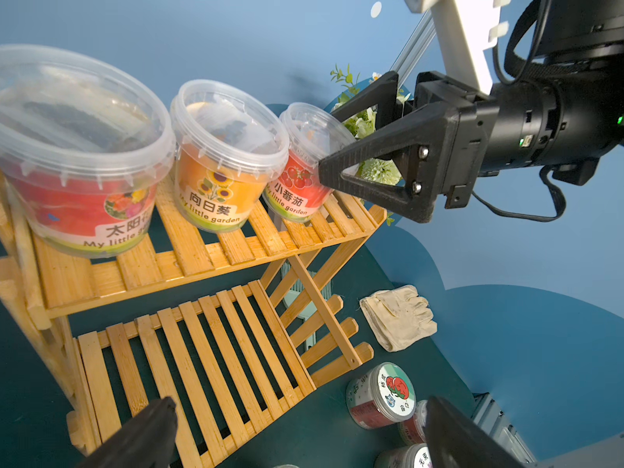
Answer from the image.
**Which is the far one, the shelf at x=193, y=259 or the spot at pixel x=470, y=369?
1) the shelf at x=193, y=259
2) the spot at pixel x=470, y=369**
2

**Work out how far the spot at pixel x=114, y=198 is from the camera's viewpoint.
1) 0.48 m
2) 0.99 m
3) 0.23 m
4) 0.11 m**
4

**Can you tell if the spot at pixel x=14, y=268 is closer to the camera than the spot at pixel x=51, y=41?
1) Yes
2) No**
1

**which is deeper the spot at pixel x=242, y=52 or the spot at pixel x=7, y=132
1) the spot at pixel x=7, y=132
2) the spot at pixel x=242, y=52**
2

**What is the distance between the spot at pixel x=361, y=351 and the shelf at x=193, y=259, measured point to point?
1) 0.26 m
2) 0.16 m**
1

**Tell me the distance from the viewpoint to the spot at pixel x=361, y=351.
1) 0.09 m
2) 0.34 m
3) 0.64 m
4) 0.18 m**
2

